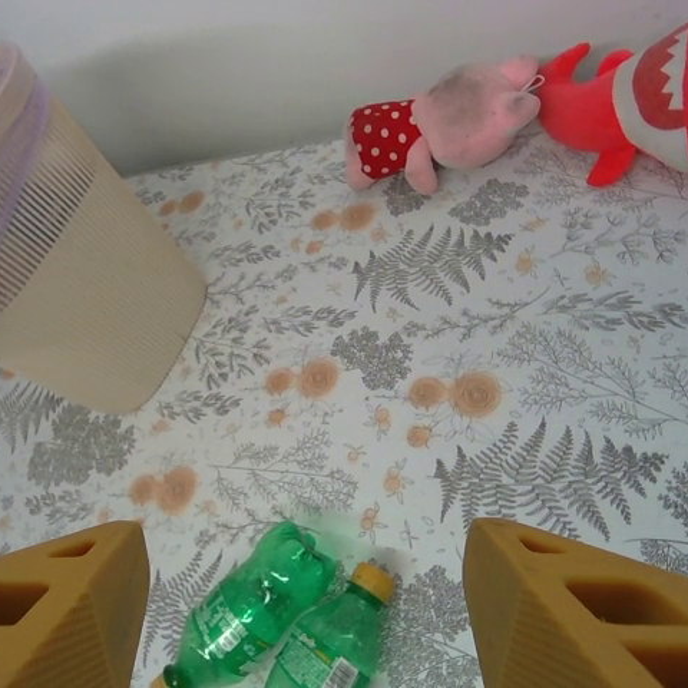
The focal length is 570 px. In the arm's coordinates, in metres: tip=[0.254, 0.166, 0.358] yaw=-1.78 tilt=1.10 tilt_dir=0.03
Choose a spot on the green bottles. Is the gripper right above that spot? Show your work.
Green bottles: at (251, 609)
Going straight down, the gripper lands at: (541, 672)
Gap right in the image ≈ -0.178 m
Gap up in the image ≈ 0.041 m
Image right, in the arm's axes = (cos(yaw), sin(yaw)) = (cos(-1.78), sin(-1.78)) = (-0.208, -0.978)
Image up, in the arm's axes = (-sin(yaw), cos(yaw)) = (0.978, -0.208)
Move = gap right · image right + gap up · image up = -0.178 · (-0.208, -0.978) + 0.041 · (0.978, -0.208) = (0.077, 0.166) m
New position = tip + move = (0.254, 0.166) + (0.077, 0.166) = (0.331, 0.332) m
Length of the move = √(0.077² + 0.166²) = 0.183 m
Lined up (within 0.02 m)? 0.183 ≥ 0.02, so no
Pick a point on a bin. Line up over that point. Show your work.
Bin: at (30, 274)
Going straight down, the gripper lands at: (541, 672)
Gap right in the image ≈ -0.307 m
Gap up in the image ≈ 0.278 m
Image right, in the arm's axes = (cos(yaw), sin(yaw)) = (cos(-1.78), sin(-1.78)) = (-0.208, -0.978)
Image up, in the arm's axes = (-sin(yaw), cos(yaw)) = (0.978, -0.208)
Move = gap right · image right + gap up · image up = -0.307 · (-0.208, -0.978) + 0.278 · (0.978, -0.208) = (0.336, 0.242) m
New position = tip + move = (0.254, 0.166) + (0.336, 0.242) = (0.590, 0.408) m
Length of the move = √(0.336² + 0.242²) = 0.414 m
Lined up before the move (within 0.02 m)? 0.414 ≥ 0.02, so no
